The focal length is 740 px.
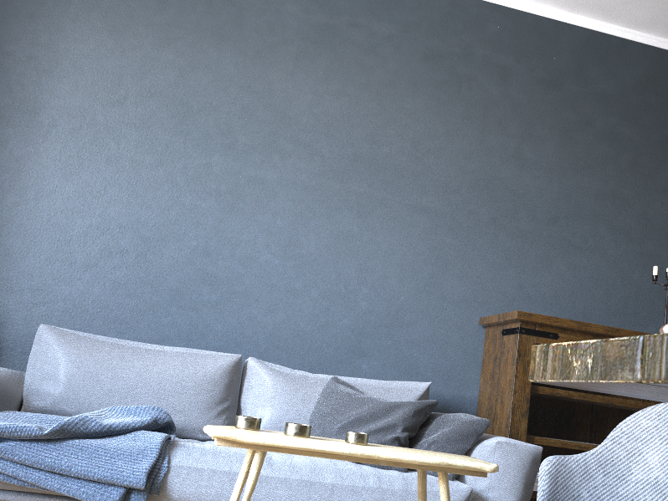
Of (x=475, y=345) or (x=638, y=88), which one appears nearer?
(x=475, y=345)

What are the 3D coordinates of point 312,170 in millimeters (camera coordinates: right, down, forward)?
(-107, -408, 3788)

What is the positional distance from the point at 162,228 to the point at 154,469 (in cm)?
139

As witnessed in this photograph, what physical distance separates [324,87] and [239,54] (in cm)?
46

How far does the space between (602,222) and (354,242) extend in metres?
1.43

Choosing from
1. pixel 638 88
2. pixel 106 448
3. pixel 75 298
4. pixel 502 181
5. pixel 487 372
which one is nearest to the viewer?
pixel 106 448

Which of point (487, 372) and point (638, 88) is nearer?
point (487, 372)

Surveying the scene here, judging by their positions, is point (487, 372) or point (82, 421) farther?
point (487, 372)

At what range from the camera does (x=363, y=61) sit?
12.9 ft

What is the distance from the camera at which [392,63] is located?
397 cm

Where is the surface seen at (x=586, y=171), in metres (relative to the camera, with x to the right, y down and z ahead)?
(1.41, -0.44, 4.10)

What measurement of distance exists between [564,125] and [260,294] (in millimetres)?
1950

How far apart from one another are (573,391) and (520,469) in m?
1.16

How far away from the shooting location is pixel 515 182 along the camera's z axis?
4005 millimetres

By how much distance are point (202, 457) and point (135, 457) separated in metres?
0.25

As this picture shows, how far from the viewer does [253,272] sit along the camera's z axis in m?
3.64

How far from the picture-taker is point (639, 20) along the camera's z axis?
4191mm

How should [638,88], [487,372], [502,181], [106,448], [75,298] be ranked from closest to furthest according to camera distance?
[106,448]
[75,298]
[487,372]
[502,181]
[638,88]

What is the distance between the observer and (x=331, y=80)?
3887 millimetres

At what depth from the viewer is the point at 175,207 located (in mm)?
3620

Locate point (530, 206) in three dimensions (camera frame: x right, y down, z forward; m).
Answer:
(1.07, -0.24, 4.00)

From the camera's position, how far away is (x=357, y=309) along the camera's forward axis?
3.72m

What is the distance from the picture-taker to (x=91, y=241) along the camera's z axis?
3.51 metres
